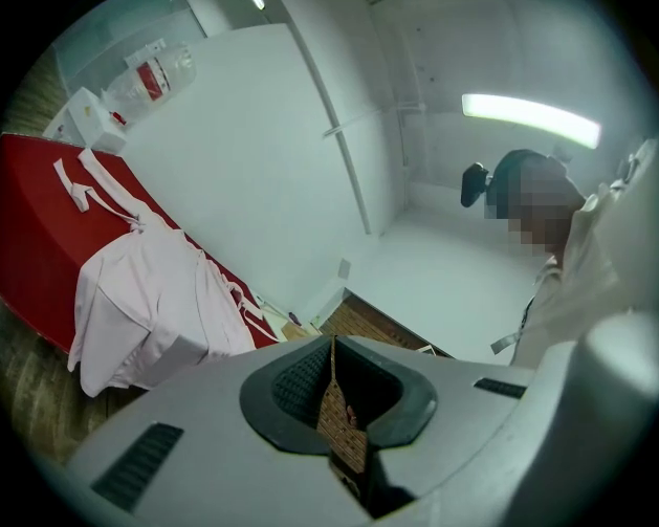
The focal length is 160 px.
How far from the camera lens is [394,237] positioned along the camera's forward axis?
1.953 m

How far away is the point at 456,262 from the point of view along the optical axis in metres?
1.457

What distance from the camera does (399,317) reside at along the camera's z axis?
1.376 m

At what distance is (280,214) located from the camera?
1.121 meters

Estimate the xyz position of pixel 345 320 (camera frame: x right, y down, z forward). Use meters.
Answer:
(0.175, 0.634, 1.711)

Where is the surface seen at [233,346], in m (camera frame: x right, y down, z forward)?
(-0.294, 0.255, 0.410)

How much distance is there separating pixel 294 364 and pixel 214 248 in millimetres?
1118

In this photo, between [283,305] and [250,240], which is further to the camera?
[283,305]

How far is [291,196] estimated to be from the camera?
1118 millimetres

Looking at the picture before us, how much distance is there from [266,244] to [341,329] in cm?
117.2

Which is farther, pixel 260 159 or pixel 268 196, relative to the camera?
pixel 268 196

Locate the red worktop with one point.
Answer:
[34,241]

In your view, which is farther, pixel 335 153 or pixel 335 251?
pixel 335 251

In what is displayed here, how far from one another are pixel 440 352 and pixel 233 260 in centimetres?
185.9

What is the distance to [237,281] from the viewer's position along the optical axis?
1009 mm

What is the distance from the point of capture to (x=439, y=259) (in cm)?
155.8

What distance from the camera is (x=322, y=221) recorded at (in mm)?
1412

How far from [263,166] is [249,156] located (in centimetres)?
10.7

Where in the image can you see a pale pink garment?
(149, 299)
